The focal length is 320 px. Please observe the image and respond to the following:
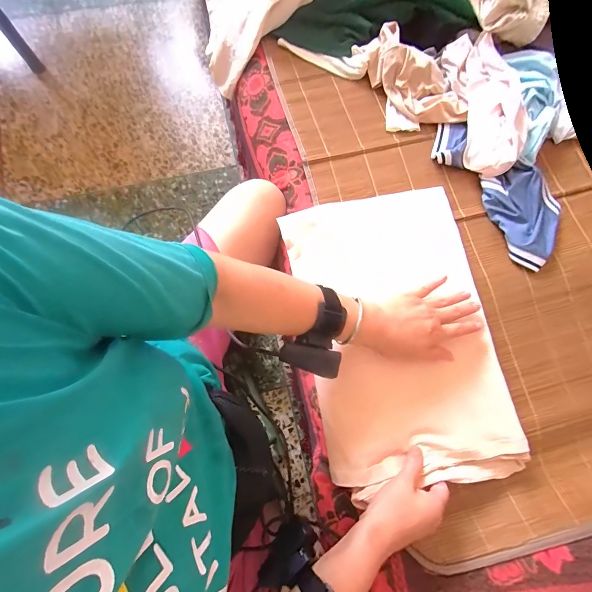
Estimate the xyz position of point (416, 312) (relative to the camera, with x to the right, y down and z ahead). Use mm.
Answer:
(158, 22, 415)

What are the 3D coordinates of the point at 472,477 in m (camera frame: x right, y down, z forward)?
(0.239, 0.246, 0.429)

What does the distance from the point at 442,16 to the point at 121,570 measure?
83.4 centimetres

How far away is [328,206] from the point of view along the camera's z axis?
1.649 feet

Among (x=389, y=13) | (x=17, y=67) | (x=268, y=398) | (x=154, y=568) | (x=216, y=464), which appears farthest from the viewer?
(x=17, y=67)

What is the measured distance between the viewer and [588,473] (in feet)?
1.52

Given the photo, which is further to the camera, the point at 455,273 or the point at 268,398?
the point at 268,398

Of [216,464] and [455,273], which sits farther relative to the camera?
[455,273]

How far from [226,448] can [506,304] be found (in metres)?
0.46

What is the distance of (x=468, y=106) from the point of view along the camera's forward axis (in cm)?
55.0

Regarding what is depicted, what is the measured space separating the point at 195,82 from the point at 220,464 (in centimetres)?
112.3

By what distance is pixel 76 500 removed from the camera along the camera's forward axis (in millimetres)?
147

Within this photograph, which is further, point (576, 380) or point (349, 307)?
point (576, 380)

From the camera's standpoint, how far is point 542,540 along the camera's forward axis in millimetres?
426

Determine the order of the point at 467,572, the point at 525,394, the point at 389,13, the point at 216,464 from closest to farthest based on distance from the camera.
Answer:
the point at 216,464
the point at 467,572
the point at 525,394
the point at 389,13

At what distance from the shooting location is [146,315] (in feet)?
0.80

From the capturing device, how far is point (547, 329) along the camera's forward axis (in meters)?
0.49

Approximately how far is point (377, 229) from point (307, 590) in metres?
0.45

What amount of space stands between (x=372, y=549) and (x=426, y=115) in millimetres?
629

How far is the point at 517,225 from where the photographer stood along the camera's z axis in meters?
0.51

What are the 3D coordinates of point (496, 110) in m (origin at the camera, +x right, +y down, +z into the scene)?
(0.337, -0.312, 0.532)

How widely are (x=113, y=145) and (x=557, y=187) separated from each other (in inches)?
43.86

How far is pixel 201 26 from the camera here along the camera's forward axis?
1.03 m
